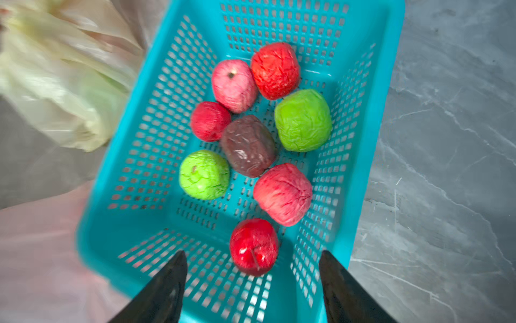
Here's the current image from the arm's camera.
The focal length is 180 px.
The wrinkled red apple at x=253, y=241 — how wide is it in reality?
~5.8 cm
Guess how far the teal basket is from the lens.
~25.0 cm
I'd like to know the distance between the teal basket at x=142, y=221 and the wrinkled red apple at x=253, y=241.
~16.0 cm
